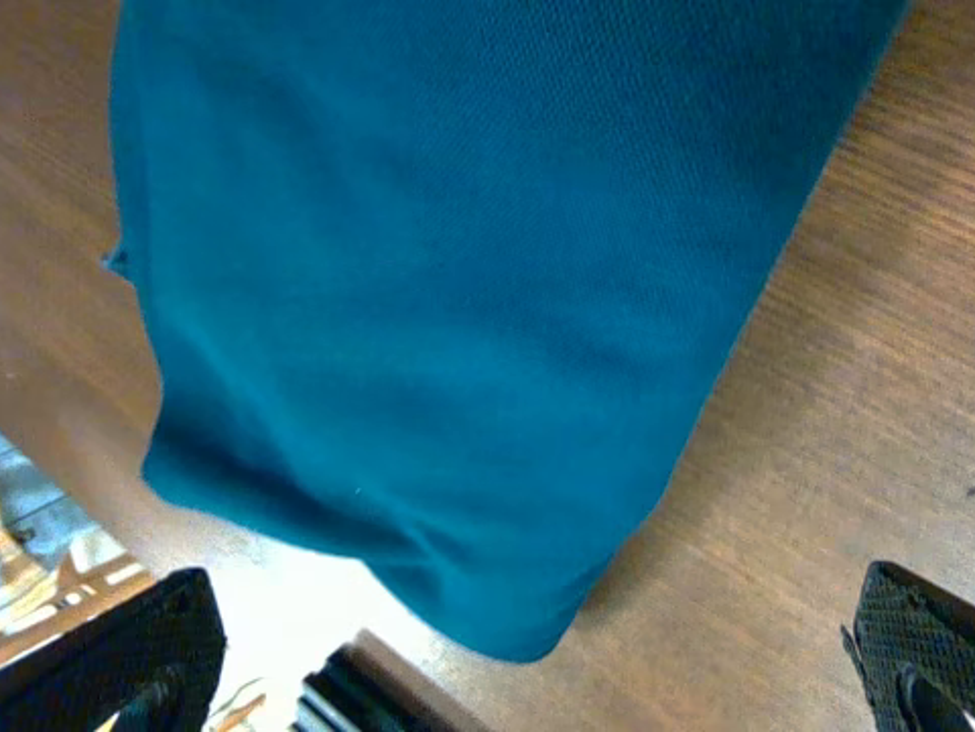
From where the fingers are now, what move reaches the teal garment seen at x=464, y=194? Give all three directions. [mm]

left 16 millimetres, then up 45 millimetres, then forward 66 millimetres

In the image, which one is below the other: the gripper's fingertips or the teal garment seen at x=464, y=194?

the gripper's fingertips

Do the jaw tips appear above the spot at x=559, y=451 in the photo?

no

